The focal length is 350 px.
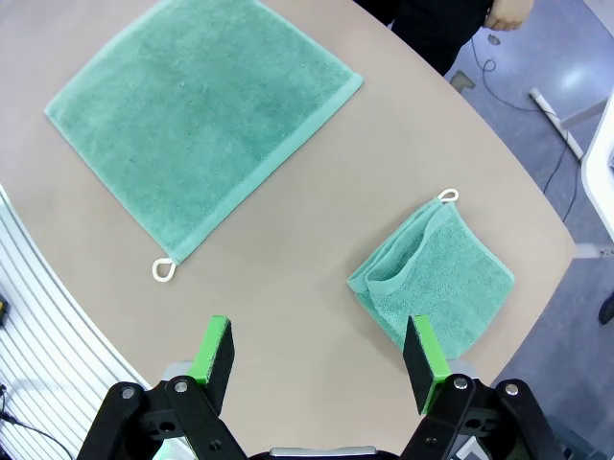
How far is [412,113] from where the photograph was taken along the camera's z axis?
0.458 metres

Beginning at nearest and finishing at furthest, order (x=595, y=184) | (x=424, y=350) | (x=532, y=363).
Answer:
(x=424, y=350), (x=595, y=184), (x=532, y=363)

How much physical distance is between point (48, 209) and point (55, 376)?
338 mm

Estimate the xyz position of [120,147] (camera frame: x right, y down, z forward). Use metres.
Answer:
(-0.251, -0.120, 0.409)

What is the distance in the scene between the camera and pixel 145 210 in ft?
1.334

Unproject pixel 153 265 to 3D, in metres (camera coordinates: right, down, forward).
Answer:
(-0.191, 0.036, 0.402)

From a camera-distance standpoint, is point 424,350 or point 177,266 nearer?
point 424,350

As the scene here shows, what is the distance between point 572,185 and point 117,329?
82.09 inches

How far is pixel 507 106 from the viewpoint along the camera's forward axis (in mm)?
1507

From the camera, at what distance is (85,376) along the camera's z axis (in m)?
0.503

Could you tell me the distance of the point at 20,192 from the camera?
0.387 meters

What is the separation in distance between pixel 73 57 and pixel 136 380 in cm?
55.2

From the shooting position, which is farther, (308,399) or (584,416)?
(584,416)

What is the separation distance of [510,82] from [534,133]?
30.4cm

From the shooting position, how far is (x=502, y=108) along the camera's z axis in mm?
1502

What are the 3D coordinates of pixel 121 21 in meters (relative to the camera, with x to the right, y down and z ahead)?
(-0.299, -0.345, 0.424)

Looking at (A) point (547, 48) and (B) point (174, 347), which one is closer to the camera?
(B) point (174, 347)

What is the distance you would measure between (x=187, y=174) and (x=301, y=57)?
0.227 metres

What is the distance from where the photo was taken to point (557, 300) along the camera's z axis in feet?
4.677

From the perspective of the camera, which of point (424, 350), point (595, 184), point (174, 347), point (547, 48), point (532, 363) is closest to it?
point (424, 350)

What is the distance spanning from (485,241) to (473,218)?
0.131 feet

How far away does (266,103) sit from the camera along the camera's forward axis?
433 mm

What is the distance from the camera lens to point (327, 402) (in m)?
0.414
